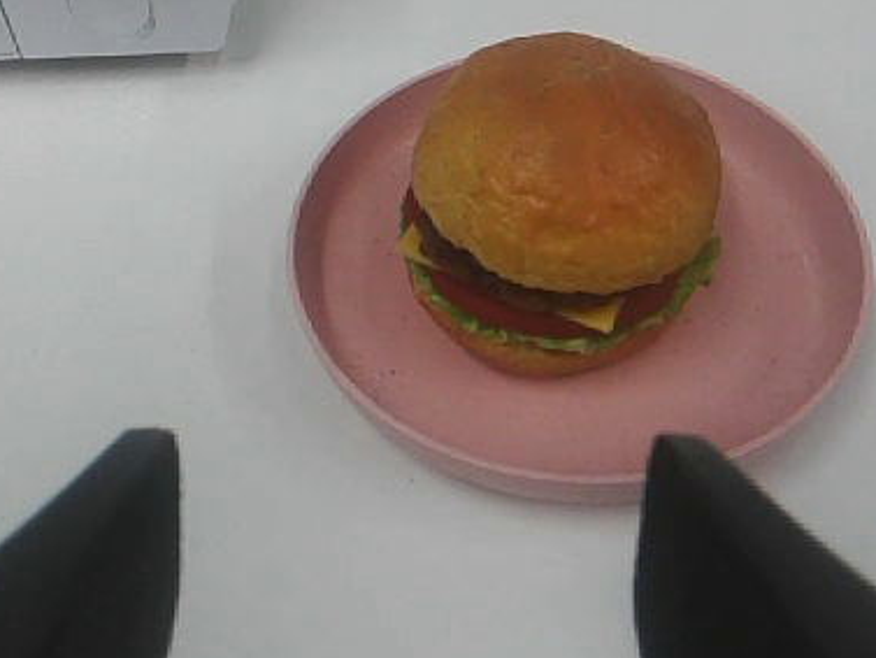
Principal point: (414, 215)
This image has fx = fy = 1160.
Write the position of the burger relative to the camera as x, y, z, in millimetres, using the axes x right, y down, z forward.
Answer: (43, -3, 342)
